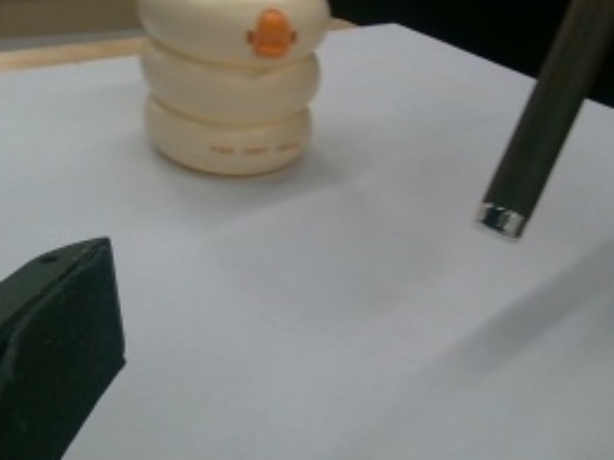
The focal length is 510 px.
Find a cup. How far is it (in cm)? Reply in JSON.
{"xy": [232, 17], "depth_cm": 24.4}
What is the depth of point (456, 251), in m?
0.278
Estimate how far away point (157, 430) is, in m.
0.173
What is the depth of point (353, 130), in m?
0.379
